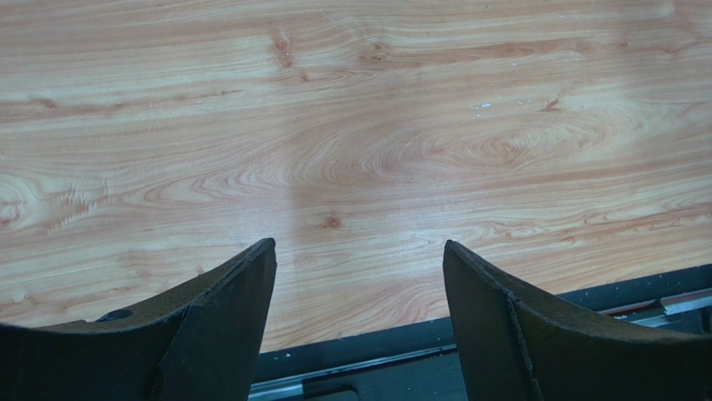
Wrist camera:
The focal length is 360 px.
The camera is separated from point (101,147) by 0.321m.
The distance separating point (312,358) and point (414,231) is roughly 0.164m.
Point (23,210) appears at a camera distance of 0.314m.
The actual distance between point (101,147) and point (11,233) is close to 0.107m.
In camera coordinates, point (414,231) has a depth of 0.366m.
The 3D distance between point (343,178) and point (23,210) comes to 0.284m.
